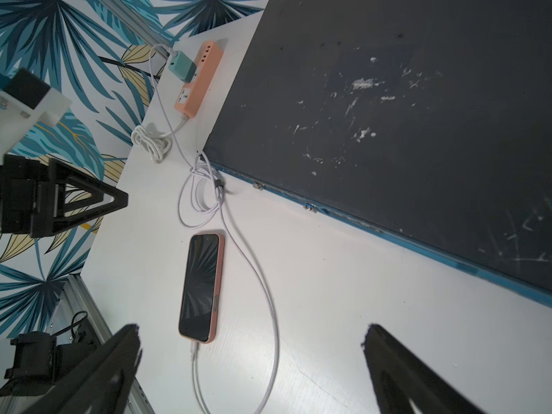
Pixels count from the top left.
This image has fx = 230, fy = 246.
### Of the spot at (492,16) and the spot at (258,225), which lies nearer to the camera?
the spot at (492,16)

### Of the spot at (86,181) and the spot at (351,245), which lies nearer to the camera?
the spot at (86,181)

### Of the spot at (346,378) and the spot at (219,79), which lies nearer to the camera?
the spot at (346,378)

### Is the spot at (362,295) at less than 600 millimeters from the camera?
yes

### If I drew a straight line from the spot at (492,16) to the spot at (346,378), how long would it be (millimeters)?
about 333 millimeters

